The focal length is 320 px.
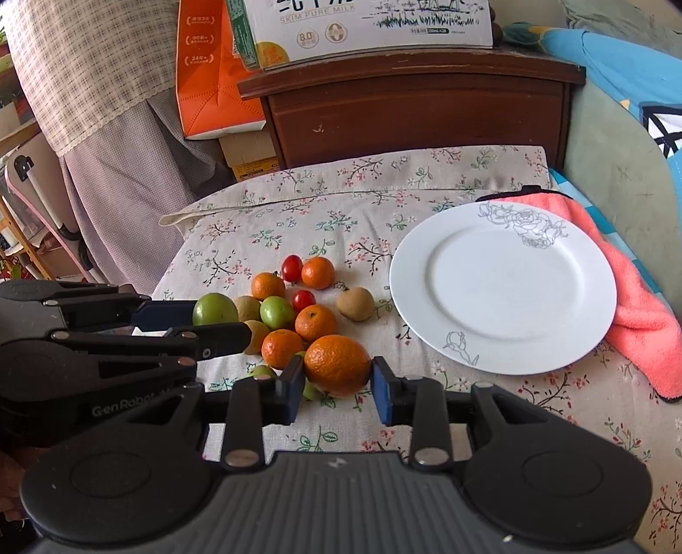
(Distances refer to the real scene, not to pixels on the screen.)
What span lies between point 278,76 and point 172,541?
17.44 inches

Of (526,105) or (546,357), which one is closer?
(546,357)

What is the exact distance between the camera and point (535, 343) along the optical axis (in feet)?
0.638

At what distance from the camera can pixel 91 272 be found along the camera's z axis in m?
0.629

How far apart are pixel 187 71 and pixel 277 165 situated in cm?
26.9

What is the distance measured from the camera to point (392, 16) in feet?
1.087

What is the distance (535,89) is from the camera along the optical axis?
333 mm

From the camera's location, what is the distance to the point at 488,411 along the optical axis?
0.233 ft

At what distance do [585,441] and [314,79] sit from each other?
0.429 m

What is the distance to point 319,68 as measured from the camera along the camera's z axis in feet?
1.125

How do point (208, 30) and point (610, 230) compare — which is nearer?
point (610, 230)

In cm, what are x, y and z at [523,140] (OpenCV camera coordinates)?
(27.1, -20.4, 39.2)

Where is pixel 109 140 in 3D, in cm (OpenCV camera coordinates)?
(-42.4, -25.7, 44.3)

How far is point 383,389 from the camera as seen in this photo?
10.2 centimetres

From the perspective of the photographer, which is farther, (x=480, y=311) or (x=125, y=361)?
(x=480, y=311)

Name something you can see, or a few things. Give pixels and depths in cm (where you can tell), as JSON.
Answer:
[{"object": "white plate", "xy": [505, 286], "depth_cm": 24.6}, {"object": "orange mandarin", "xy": [338, 364], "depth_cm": 12.8}, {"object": "pink towel", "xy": [644, 308]}, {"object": "dark wooden cabinet", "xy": [419, 109], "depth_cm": 38.4}]

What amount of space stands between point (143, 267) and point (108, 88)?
0.378m

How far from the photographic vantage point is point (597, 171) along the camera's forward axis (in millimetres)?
323
